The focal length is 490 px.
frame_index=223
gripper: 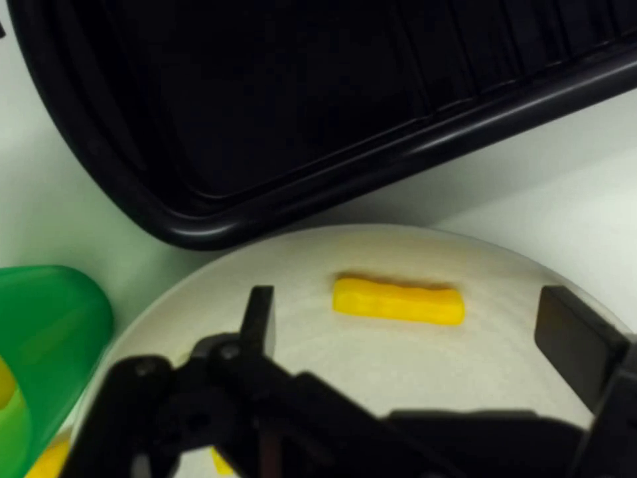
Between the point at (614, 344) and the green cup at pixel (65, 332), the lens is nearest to the point at (614, 344).
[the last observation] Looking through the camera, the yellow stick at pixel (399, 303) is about 0.198 metres away.
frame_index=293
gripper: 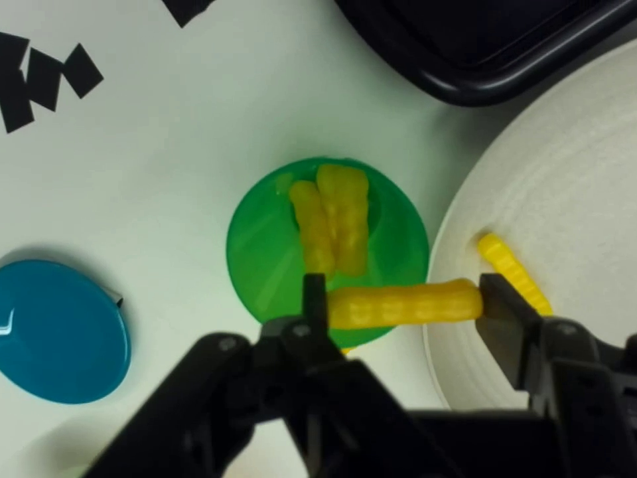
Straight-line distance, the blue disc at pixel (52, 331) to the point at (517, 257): 0.274 metres.
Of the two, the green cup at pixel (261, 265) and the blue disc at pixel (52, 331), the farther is the blue disc.
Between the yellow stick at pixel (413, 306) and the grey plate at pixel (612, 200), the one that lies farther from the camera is the grey plate.
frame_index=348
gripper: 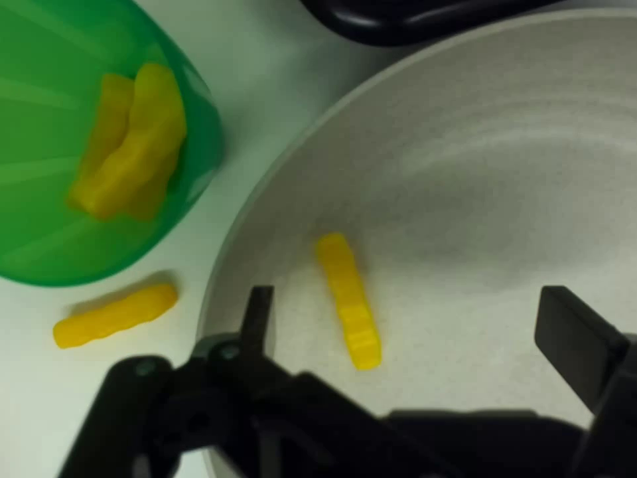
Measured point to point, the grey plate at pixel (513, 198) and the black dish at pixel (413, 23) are 0.076 metres apart.
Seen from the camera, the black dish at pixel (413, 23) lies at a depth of 0.152 metres.
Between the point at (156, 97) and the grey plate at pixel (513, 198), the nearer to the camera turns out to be the point at (156, 97).
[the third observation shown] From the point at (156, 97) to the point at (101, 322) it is 0.097 metres.
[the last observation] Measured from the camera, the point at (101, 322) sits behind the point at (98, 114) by 0.026 metres.
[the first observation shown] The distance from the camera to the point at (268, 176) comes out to 0.204 metres.
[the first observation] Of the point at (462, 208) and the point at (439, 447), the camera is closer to the point at (439, 447).
